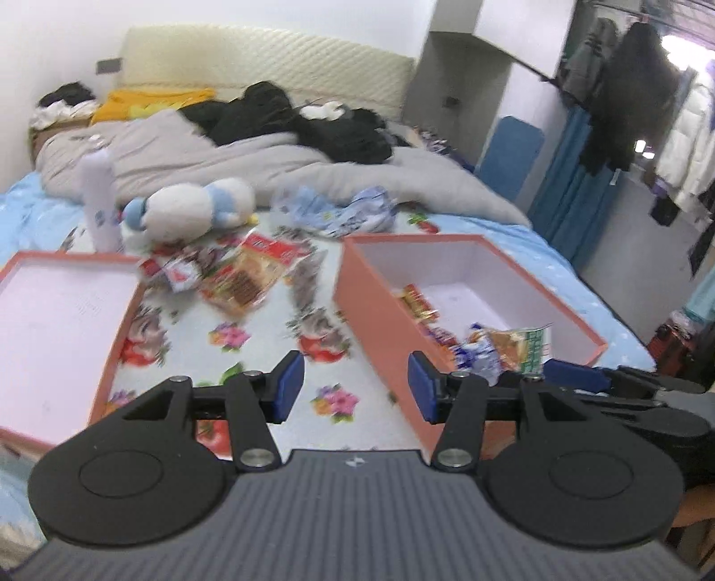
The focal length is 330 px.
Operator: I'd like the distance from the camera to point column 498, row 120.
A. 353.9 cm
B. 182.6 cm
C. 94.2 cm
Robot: B
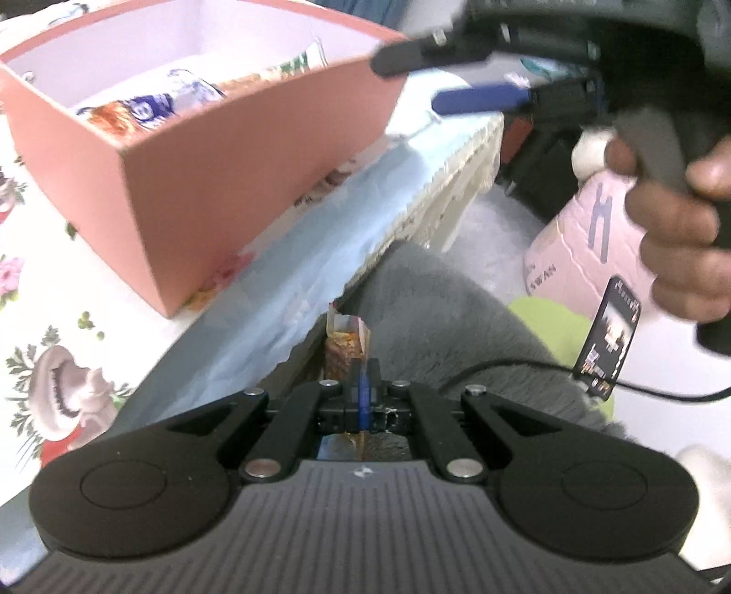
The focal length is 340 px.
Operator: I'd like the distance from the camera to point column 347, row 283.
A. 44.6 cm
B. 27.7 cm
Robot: B
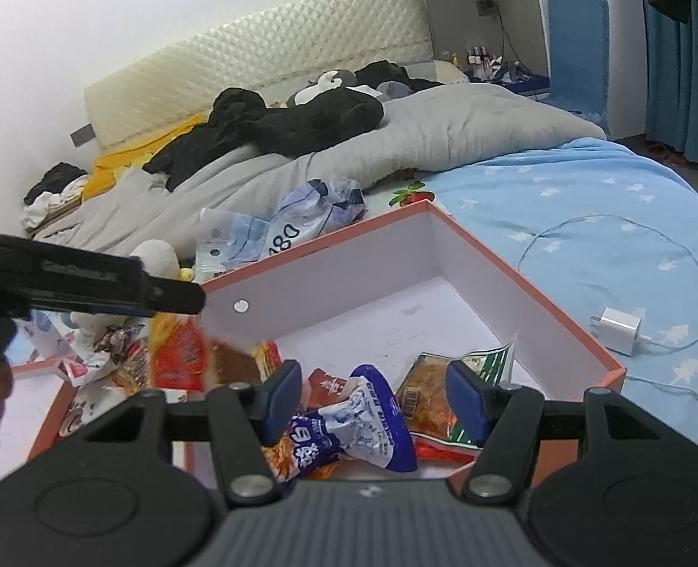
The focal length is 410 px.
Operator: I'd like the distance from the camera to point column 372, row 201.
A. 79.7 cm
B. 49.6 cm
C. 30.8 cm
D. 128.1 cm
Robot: A
